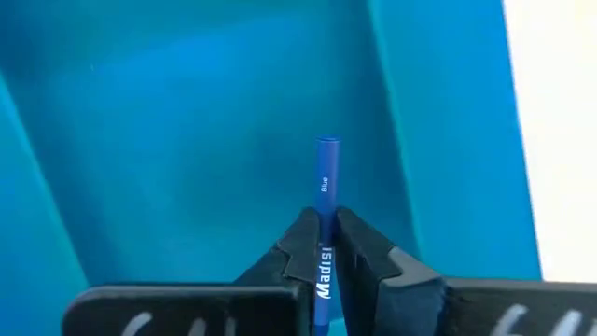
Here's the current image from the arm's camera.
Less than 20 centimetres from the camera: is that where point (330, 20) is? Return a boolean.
true

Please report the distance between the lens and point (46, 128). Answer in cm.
13.6 centimetres, roughly.

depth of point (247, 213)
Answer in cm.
14.9 centimetres from the camera.

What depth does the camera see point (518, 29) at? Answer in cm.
14.6 centimetres.

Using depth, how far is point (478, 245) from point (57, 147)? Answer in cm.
Best guess: 18.7 centimetres.

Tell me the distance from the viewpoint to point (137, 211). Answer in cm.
It's 14.5 centimetres away.

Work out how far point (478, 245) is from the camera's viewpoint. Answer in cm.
I'd estimate 11.7 centimetres.

